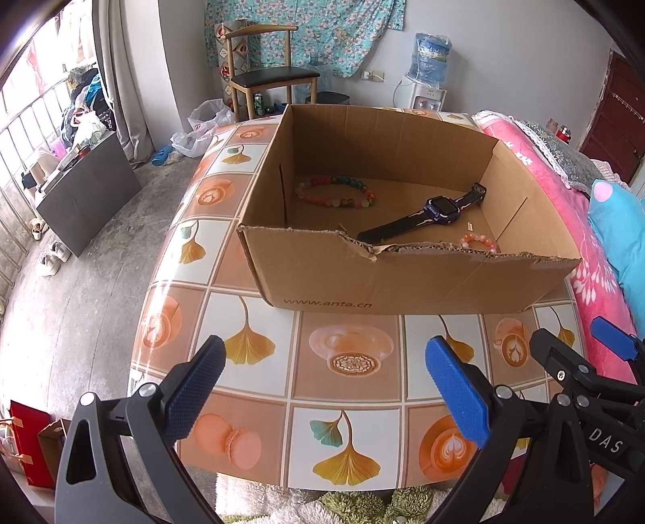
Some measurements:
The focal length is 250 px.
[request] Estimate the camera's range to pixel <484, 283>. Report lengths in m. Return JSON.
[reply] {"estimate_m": 0.170}
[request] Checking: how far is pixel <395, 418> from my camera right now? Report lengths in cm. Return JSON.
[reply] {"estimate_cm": 17.5}
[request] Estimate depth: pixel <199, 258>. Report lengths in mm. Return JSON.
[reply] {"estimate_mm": 254}
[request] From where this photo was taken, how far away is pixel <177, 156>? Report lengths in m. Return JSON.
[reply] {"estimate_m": 1.159}
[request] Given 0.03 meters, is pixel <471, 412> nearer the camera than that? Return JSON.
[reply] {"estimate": false}
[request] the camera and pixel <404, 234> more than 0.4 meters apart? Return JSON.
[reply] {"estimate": false}
